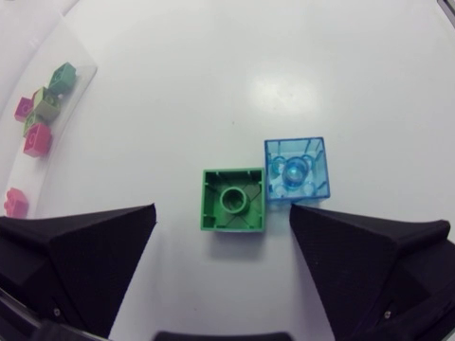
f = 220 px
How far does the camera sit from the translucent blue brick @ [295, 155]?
Somewhere near 10.9 cm.
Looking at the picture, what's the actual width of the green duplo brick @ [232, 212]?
Probably around 3.3 cm.
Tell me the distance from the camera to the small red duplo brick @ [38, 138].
It's about 16.1 cm away.
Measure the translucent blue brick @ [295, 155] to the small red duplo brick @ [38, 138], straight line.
About 23.4 cm apart.
